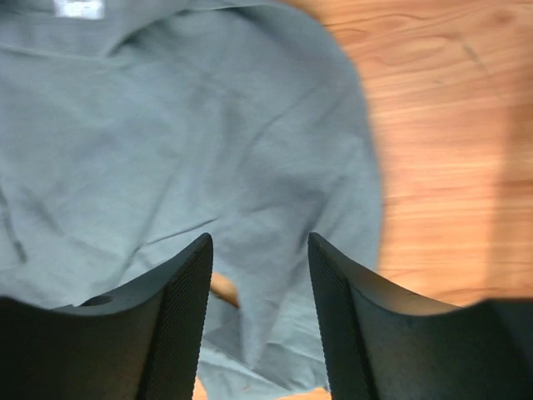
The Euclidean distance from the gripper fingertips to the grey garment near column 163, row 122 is 16.8 centimetres.
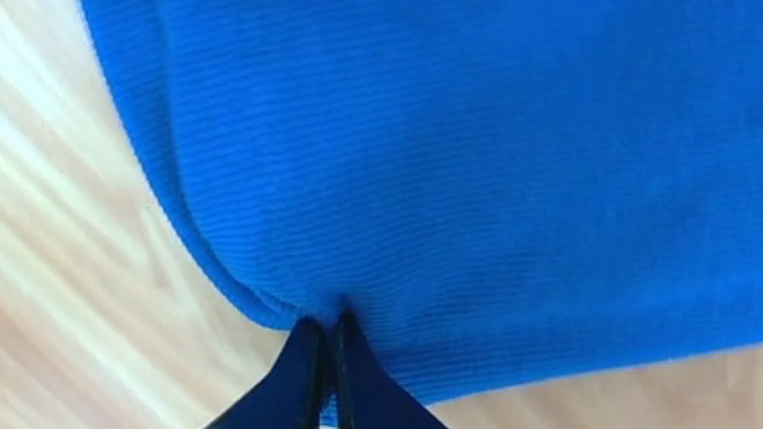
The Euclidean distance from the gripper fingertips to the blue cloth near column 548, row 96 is 6.6 centimetres.
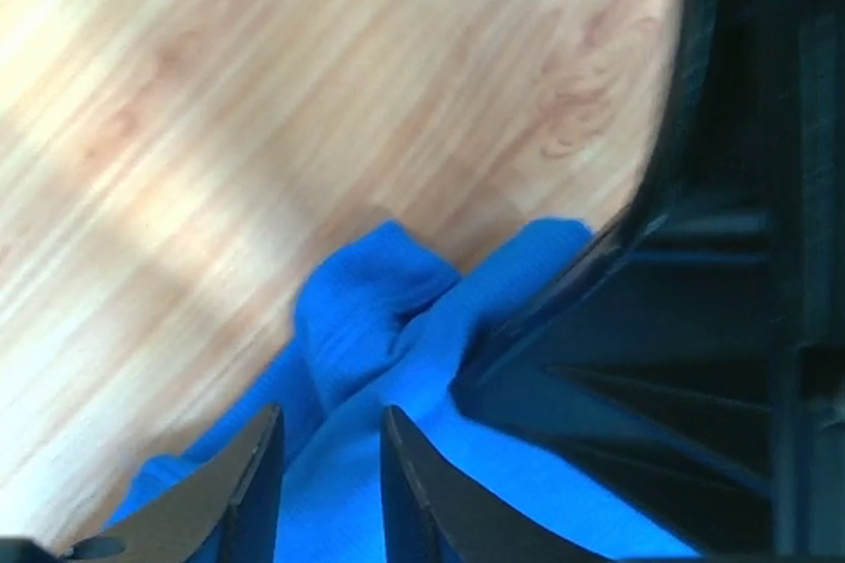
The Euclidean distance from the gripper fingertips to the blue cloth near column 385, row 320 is 2.9 centimetres.
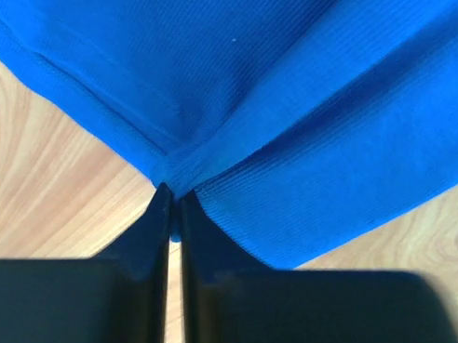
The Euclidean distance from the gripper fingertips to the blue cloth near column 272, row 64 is 6.3 centimetres.
